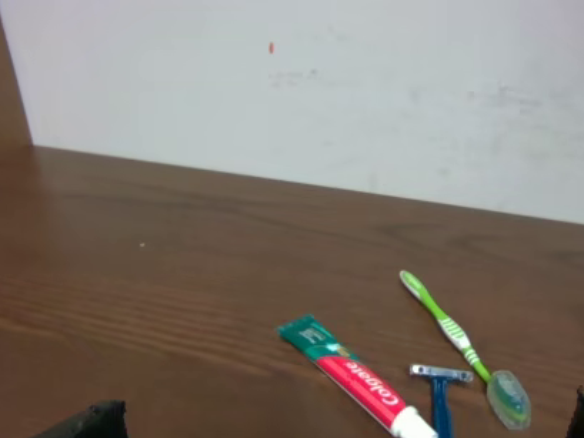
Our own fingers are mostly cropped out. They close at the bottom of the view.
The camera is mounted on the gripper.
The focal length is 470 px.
Is the green toothbrush seen at (506, 394) left or right of the gripper, and by how much? -> 0.112 m right
The toothpaste tube seen at (303, 333) is on the left or the right of the end effector? -> left
